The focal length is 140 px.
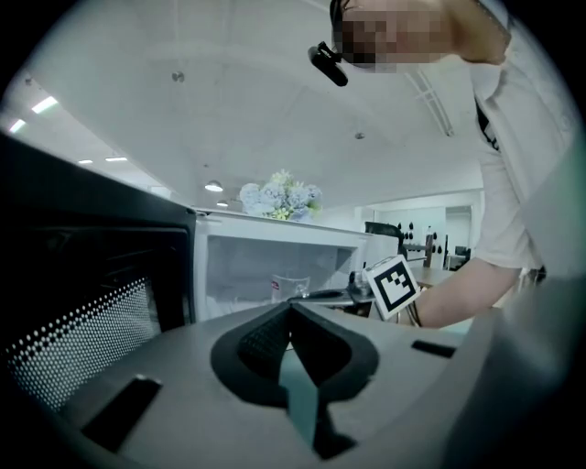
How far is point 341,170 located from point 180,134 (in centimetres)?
482.6

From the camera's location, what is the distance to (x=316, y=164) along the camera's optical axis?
415.9 centimetres

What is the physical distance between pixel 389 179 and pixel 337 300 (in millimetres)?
4344

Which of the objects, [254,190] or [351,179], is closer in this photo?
[254,190]

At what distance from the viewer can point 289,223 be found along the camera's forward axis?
0.208m

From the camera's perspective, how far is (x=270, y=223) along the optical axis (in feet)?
0.642

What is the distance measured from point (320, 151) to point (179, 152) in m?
3.984

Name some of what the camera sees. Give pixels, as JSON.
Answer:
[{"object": "dark perforated door window", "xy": [83, 331]}, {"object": "cup", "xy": [291, 287]}]

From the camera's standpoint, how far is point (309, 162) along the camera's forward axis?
13.490 ft

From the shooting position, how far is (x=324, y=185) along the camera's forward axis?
17.040 ft

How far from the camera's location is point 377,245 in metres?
0.283

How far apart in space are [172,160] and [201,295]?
449.4 centimetres

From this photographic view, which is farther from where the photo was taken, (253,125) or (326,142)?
(326,142)

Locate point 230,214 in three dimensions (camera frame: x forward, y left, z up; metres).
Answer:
(0.172, 0.082, 0.025)

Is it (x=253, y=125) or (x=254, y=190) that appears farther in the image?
(x=253, y=125)

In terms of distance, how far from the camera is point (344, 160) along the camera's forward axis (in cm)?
376.8

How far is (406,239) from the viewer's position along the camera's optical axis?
4.655 metres

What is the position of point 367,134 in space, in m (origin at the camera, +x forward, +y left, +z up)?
(2.646, -1.804, 2.401)
